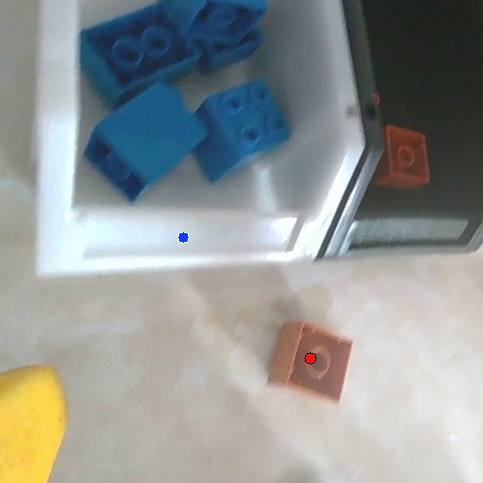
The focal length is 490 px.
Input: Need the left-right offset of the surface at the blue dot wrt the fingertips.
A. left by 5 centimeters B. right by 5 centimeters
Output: A. left by 5 centimeters
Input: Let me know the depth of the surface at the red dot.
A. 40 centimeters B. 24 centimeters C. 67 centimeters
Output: B. 24 centimeters
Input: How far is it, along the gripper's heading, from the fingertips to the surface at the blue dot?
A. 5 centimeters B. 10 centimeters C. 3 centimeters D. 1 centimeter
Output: B. 10 centimeters
